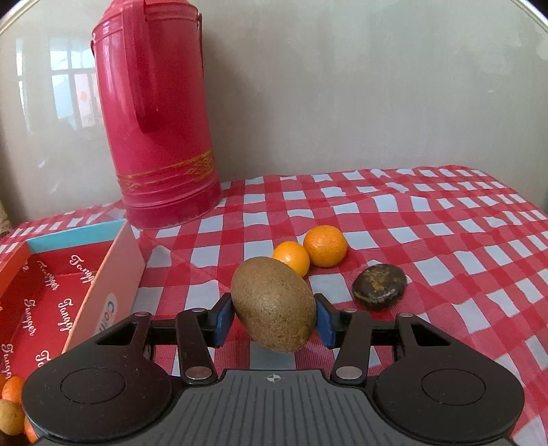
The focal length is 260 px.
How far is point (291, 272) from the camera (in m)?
0.134
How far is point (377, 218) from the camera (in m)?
0.292
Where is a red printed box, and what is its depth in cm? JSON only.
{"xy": [69, 284], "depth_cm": 22.0}
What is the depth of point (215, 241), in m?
0.280
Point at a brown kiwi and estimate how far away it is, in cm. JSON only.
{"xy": [274, 304], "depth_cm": 11.6}
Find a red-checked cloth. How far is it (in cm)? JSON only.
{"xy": [469, 243], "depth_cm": 23.7}
